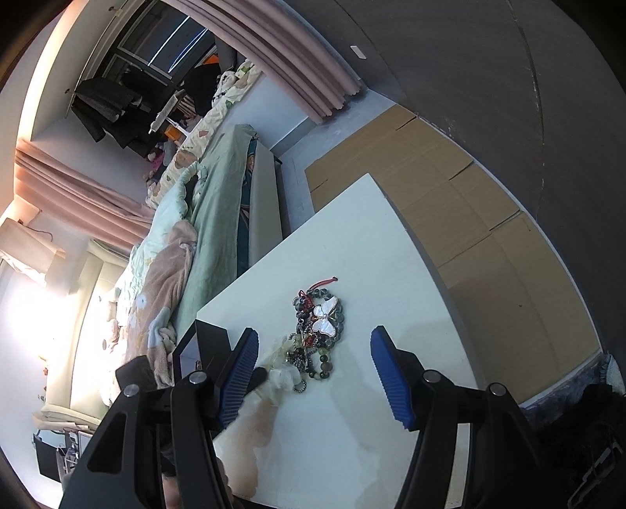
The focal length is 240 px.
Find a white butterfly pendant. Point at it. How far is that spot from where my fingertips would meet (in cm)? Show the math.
Where the fingertips would meet: at (315, 335), depth ≈ 12.9 cm
White butterfly pendant: at (322, 325), depth ≈ 23.9 cm
Forward = object depth - fingertip depth = 23.9 - 12.9 = 11.0 cm
Right of the fingertips ≈ 0.9 cm
Down from the fingertips ≈ 2.1 cm
Distance = sqrt(forward^2 + right^2 + down^2) = sqrt(11.0^2 + 0.9^2 + 2.1^2) = 11.2 cm
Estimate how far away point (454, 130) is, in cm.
64.9
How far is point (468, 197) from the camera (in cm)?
62.3
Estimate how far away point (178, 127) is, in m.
1.413
